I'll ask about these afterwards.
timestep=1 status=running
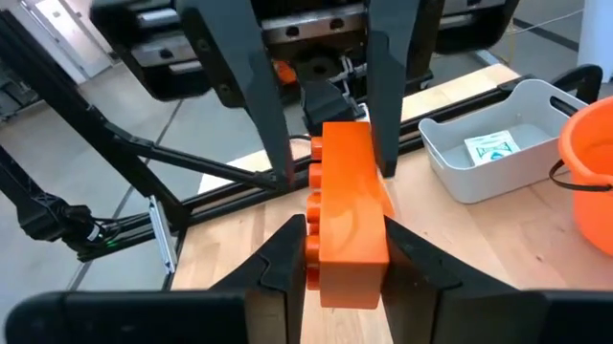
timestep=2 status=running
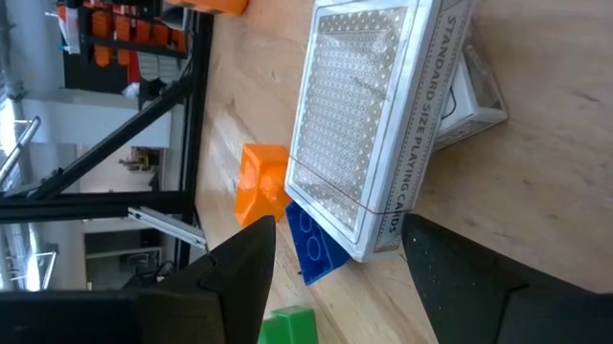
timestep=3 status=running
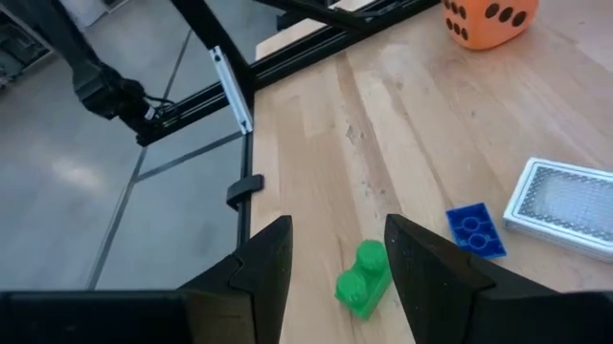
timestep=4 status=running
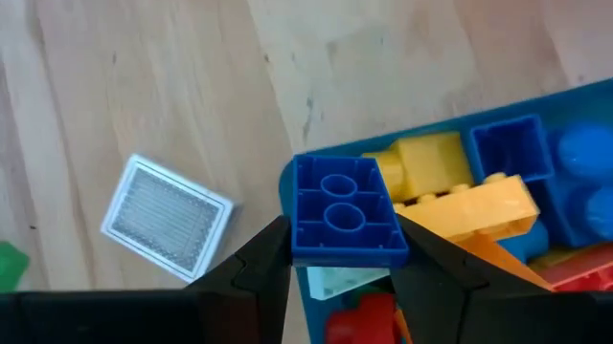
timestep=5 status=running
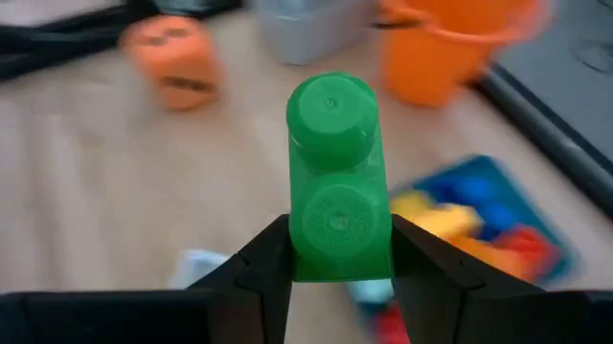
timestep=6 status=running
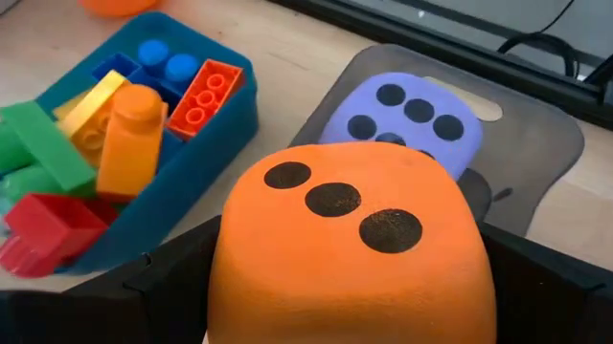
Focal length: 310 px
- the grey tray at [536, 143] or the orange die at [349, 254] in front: orange die
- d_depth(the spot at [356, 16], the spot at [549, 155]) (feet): 0.2
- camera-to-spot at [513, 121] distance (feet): 0.9
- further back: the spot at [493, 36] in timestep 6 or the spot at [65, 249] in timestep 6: spot at [493, 36] in timestep 6
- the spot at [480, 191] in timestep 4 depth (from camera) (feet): 0.5
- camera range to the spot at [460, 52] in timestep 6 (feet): 0.9
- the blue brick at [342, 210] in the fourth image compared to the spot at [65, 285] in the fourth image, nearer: blue brick at [342, 210] in the fourth image
